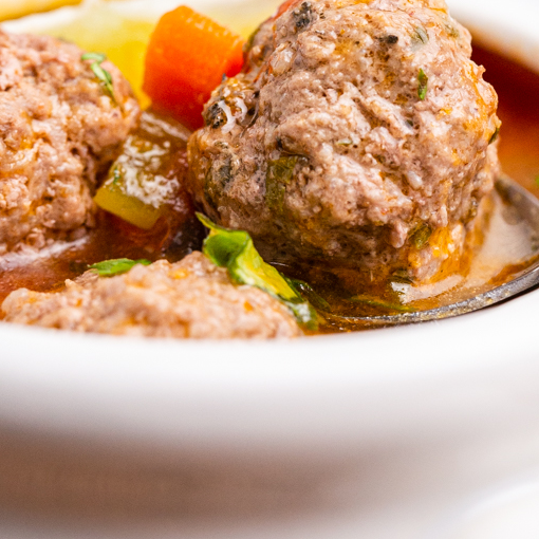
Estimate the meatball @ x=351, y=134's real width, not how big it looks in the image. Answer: 3.9 cm
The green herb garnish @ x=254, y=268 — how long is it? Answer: 2.0 cm
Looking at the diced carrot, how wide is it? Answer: 1.3 cm
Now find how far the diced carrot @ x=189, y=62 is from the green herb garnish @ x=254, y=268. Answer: 5.2 cm
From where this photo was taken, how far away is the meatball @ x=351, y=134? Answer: 24.6 cm
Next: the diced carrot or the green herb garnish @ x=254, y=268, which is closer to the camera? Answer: the green herb garnish
